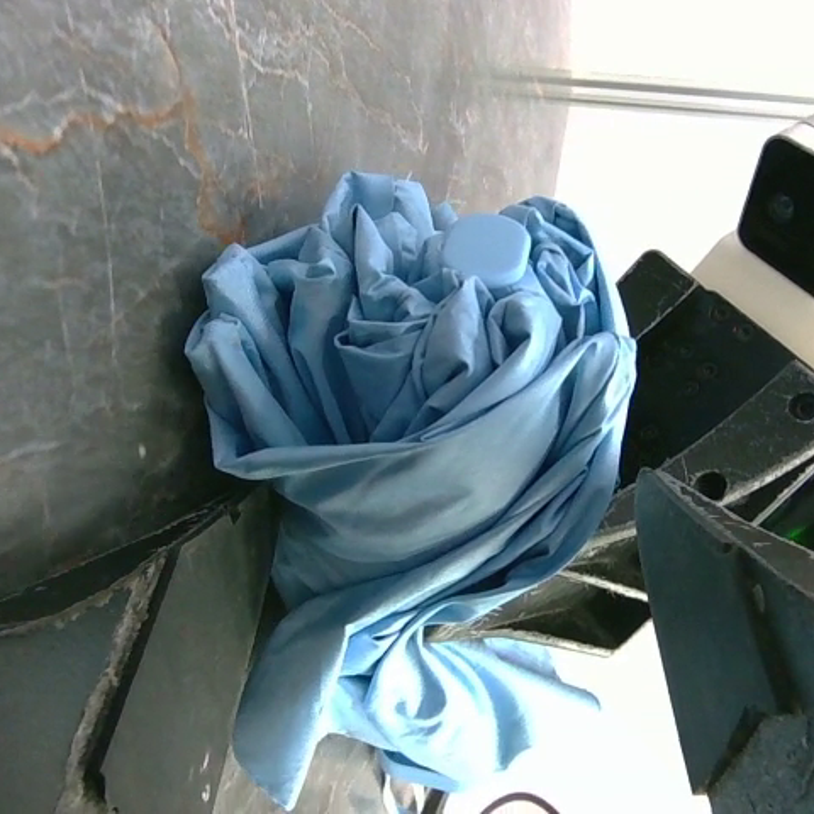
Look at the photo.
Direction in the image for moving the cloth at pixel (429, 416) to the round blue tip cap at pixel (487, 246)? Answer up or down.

Up

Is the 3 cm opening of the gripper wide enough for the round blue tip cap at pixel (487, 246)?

Yes

